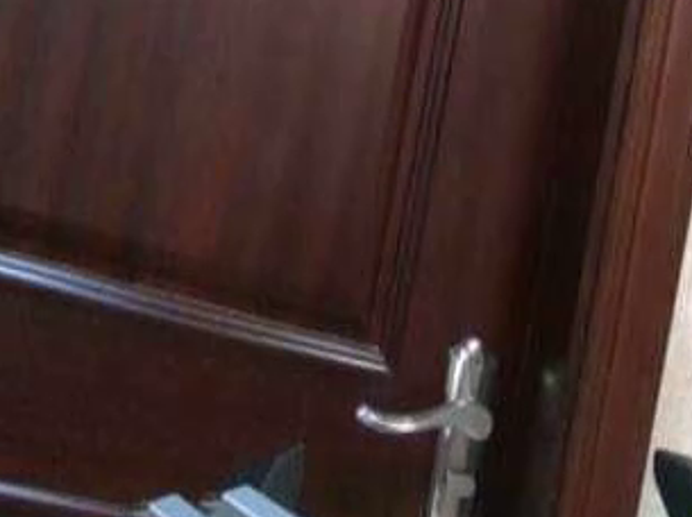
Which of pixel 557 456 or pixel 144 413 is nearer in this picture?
pixel 557 456

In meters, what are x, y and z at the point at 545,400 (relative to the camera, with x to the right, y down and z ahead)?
(0.163, 0.086, 0.586)

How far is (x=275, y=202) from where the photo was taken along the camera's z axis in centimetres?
62.2

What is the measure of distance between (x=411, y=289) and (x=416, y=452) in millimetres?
106

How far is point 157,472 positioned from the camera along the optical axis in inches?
24.48

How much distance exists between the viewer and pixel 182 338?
2.021 ft

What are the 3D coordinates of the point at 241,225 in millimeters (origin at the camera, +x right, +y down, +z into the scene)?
(-82, -21, 620)

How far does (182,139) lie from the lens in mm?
612

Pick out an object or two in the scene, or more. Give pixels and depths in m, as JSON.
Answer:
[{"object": "door handle", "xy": [459, 418], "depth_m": 0.603}]

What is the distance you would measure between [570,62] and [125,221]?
38.6 centimetres

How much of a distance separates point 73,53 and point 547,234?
0.40 meters

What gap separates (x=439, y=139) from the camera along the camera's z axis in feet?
2.07

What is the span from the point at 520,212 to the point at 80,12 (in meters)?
0.38

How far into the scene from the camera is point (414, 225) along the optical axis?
24.90 inches

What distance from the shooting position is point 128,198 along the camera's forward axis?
0.61 m

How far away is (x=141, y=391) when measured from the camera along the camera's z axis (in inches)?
24.25

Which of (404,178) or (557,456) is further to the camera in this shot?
(404,178)
